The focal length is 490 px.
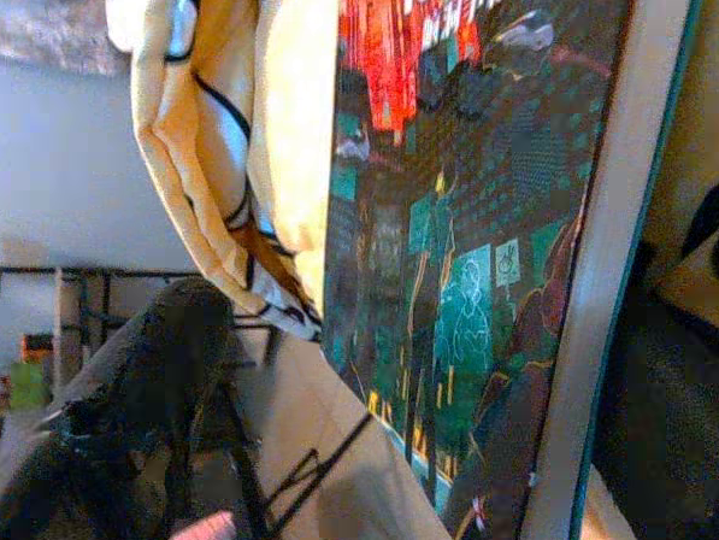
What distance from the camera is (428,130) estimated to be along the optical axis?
0.407ft

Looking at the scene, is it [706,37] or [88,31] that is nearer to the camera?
[706,37]

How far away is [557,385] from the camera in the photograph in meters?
0.074

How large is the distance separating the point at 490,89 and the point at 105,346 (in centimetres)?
8.3

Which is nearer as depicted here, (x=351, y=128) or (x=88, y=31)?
(x=351, y=128)

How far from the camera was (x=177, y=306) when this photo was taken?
0.086 metres

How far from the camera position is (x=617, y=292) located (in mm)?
72

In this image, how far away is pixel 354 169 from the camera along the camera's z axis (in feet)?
0.575

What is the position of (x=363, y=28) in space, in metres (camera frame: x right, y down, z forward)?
(0.001, -0.080, 0.159)

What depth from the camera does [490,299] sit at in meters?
0.093

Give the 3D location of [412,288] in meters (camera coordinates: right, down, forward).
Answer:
(0.014, 0.005, 0.134)

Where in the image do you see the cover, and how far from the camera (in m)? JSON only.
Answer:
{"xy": [466, 254], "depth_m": 0.104}

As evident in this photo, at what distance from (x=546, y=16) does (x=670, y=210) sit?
3.9 cm

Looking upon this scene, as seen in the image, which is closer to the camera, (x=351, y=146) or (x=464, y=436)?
(x=464, y=436)

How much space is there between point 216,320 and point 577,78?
7.4 cm

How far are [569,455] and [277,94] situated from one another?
21.8 centimetres

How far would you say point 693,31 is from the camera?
6.3cm

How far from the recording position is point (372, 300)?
164 millimetres
